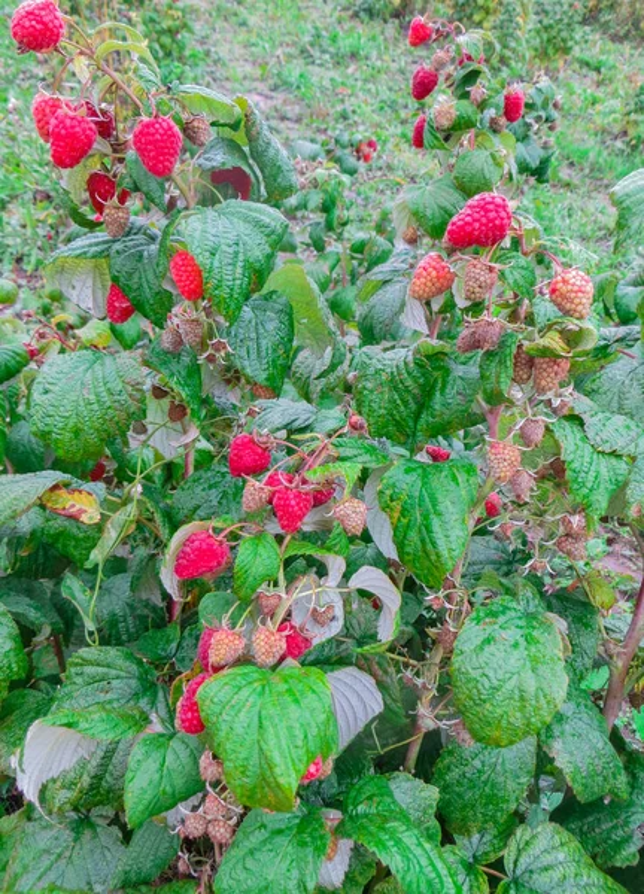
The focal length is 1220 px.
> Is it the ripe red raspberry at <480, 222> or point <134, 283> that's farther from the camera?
point <134, 283>
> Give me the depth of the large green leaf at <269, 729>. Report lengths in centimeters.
47 centimeters
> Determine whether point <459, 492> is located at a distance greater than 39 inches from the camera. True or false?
false
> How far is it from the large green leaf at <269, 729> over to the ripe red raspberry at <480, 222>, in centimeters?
22 centimeters
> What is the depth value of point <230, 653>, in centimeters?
50 centimeters
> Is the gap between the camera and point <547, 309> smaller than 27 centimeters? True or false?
false
